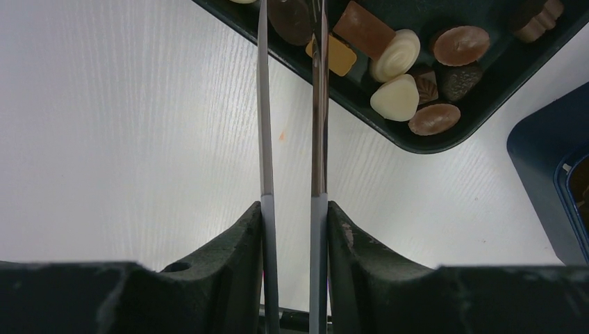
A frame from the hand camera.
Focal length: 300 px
[INFO] point (499, 218) z distance from camera: 27.7 centimetres
[INFO] distance camera to point (127, 59): 21.5 centimetres
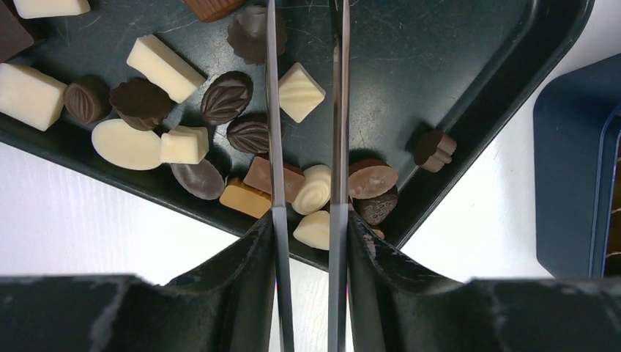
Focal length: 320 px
[INFO] point (119, 266) z distance from camera: 24.0 centimetres
[INFO] distance camera to point (109, 211): 21.9 centimetres
